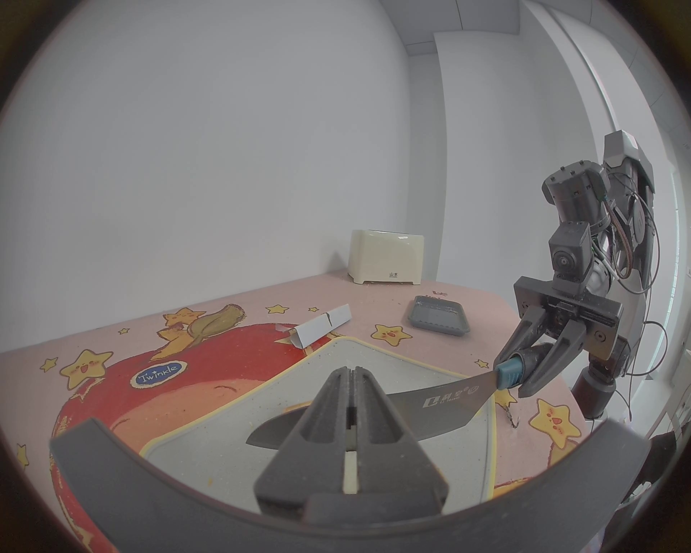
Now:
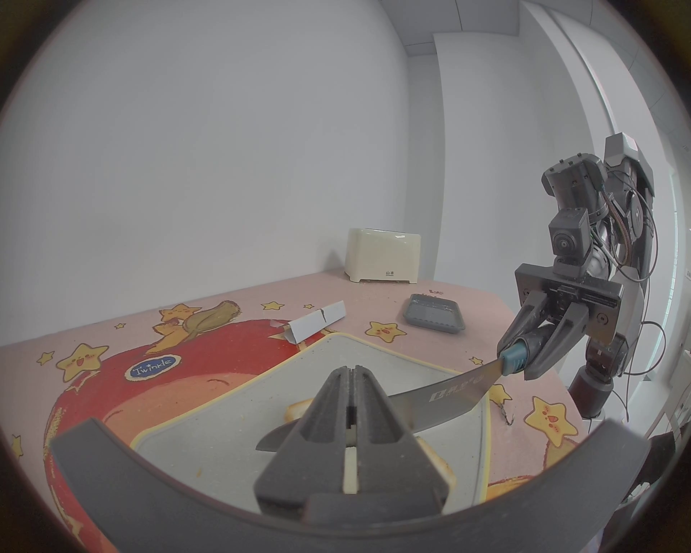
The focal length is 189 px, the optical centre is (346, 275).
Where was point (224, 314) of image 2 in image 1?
[228, 318]
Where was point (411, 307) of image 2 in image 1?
[415, 309]
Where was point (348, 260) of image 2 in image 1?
[351, 262]
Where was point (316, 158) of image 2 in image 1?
[318, 160]
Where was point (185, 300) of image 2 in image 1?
[189, 304]
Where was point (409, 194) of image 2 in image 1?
[411, 194]
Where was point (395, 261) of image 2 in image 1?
[398, 263]
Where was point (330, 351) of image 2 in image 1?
[337, 356]
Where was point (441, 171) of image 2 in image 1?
[443, 171]
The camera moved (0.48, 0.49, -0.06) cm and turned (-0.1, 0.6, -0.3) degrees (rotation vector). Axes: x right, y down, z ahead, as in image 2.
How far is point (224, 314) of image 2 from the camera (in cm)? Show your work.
Same point in image 1: (228, 318)
Lens distortion: too large to triangulate
Depth: about 27.2 cm
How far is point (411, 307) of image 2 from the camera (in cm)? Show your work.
Same point in image 1: (415, 309)
Lens distortion: small
Without the rotation = (415, 309) rotated by (0.1, -0.6, 0.3) degrees = (413, 309)
Disparity in x = 413 - 411 = 2 px, too small to triangulate
Depth: about 37.1 cm
